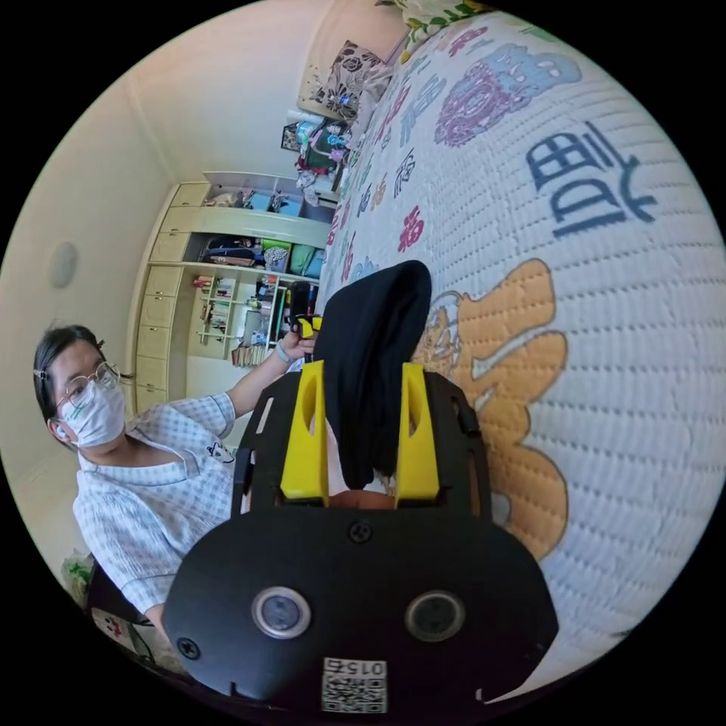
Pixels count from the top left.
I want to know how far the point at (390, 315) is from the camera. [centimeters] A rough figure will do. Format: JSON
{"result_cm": 14}

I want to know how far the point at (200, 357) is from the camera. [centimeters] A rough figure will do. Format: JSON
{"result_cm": 239}

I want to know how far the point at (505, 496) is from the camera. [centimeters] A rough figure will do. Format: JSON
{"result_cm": 7}

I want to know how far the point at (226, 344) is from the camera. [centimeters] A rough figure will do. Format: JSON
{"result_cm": 246}

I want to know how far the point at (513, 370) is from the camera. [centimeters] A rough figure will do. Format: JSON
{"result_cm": 7}

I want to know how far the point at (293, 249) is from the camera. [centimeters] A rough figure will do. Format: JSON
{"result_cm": 223}

